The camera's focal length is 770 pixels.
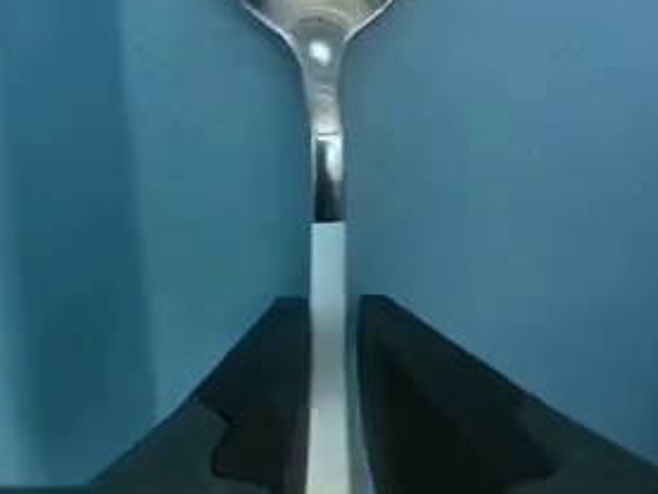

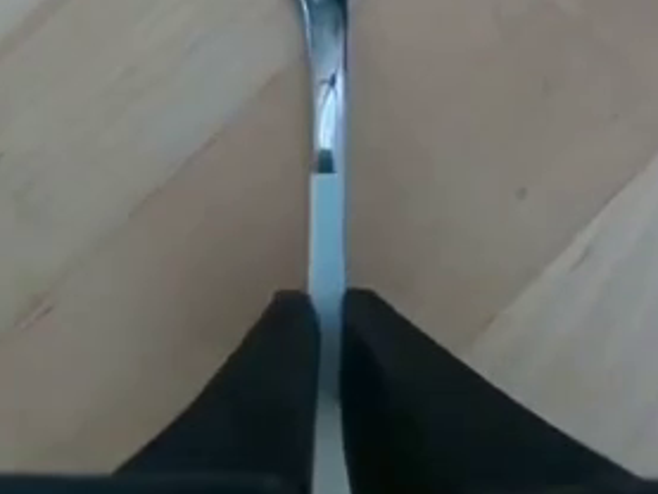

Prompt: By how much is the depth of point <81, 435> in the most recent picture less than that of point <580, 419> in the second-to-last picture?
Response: 3 cm

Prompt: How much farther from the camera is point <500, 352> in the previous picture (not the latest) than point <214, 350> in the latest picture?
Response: 2 cm

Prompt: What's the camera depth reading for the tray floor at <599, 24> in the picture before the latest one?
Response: approx. 11 cm

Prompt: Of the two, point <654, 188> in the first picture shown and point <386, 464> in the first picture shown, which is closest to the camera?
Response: point <386, 464> in the first picture shown

